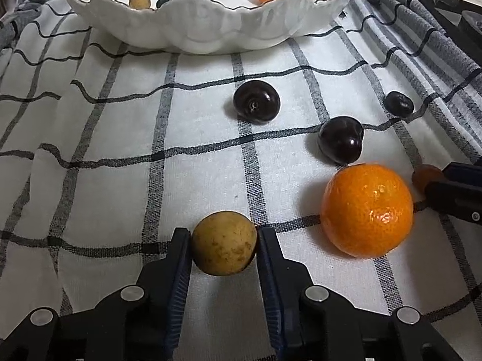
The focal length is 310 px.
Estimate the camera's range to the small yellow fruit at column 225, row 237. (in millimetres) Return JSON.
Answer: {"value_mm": 108}
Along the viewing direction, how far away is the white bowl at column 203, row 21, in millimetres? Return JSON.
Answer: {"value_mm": 173}
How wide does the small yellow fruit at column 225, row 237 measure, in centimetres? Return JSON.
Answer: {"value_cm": 2.4}
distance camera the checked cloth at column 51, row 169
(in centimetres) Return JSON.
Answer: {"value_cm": 15.7}
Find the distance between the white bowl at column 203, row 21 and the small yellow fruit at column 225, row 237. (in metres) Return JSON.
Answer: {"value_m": 0.130}
